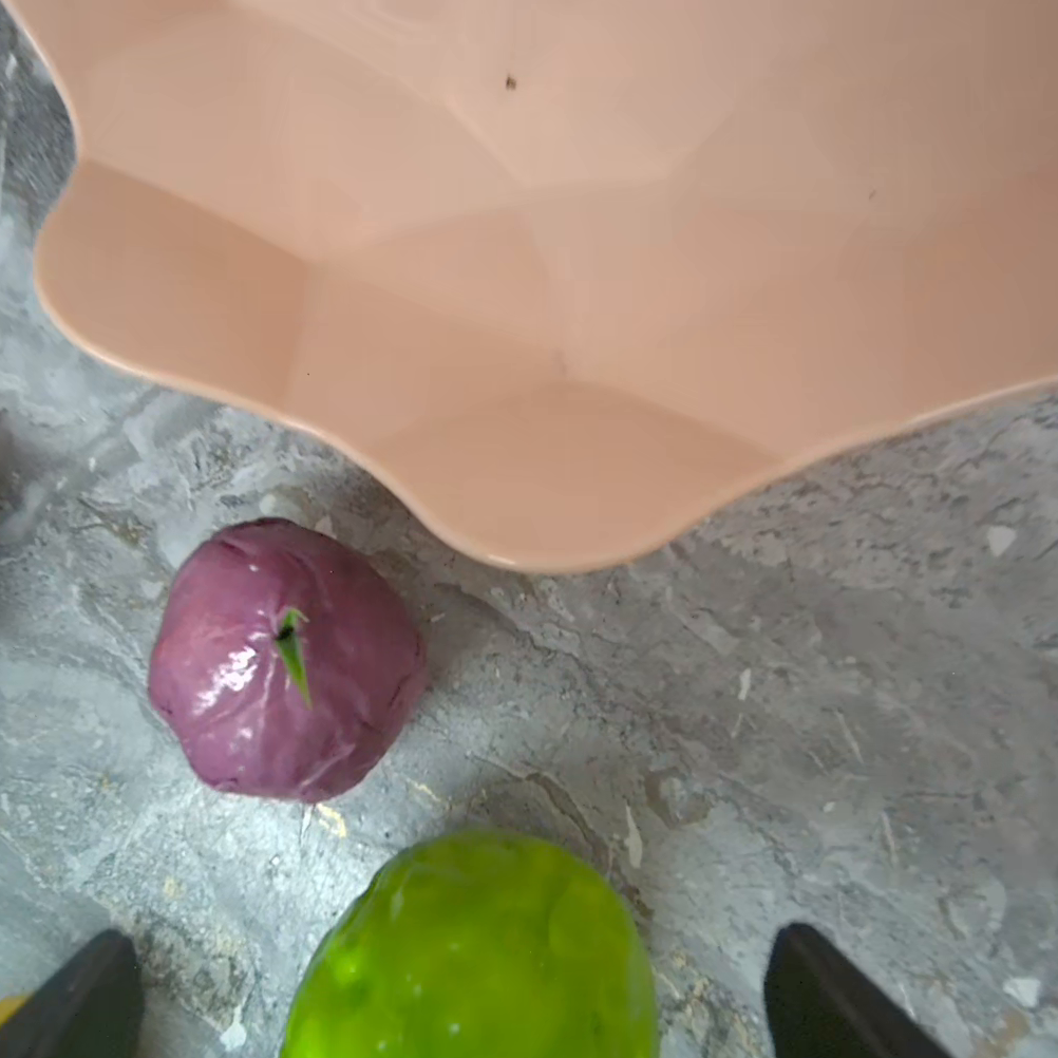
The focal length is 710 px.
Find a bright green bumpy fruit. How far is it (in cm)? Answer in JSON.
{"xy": [472, 1026], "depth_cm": 11.1}
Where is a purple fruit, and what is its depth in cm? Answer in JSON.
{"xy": [289, 657], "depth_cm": 12.6}
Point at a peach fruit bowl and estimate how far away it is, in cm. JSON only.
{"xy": [606, 225], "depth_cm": 16.1}
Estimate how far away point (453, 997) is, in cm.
11.3
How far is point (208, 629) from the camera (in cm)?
13.8
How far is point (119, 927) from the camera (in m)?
0.199
